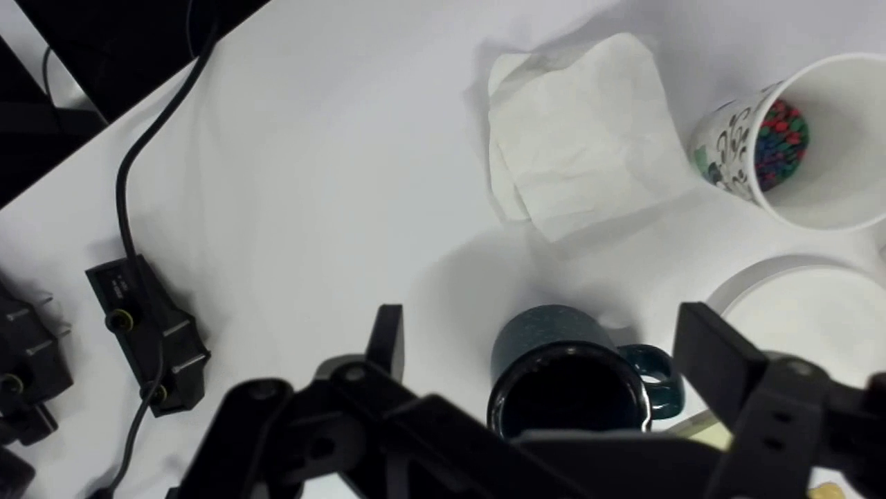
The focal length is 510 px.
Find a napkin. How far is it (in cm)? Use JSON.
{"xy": [588, 132], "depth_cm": 36.1}
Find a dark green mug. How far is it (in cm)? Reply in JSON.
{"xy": [540, 332], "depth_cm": 33.8}
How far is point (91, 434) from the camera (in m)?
0.457
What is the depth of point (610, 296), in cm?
39.8
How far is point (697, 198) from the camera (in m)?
0.378
